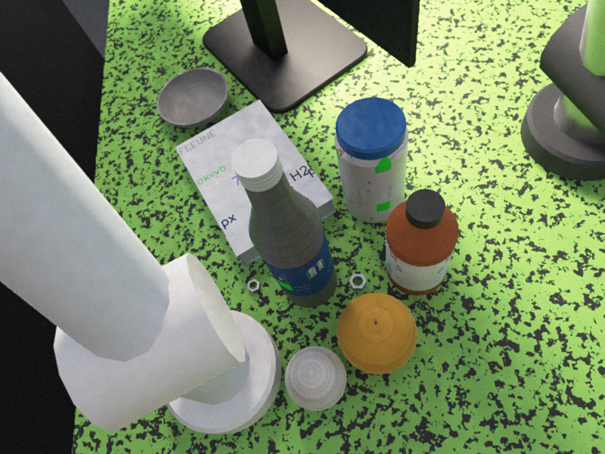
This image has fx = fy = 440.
(1) Camera-to-bowl at pixel column 193, row 97 range in cm? No need to be exact. Don't use digits.
Solution: sixty-three centimetres
(2) Tell me the distance between the camera and the bottle at pixel column 285, row 226. [cm] No need to be exact. Don't use digits.
Solution: thirty-three centimetres
(3) So how far is the bottle at pixel column 285, row 226 from pixel column 193, row 436 in cm? No need to be exact. Don't use digits.
Solution: twenty-five centimetres
(4) Who is nearer to the camera, pixel column 324, row 135 or the jar at pixel column 372, row 157?
Solution: the jar at pixel column 372, row 157
(5) Which of the ball at pixel column 315, row 378 or pixel column 335, row 169 is the shorter distance from the camera?
Solution: the ball at pixel column 315, row 378
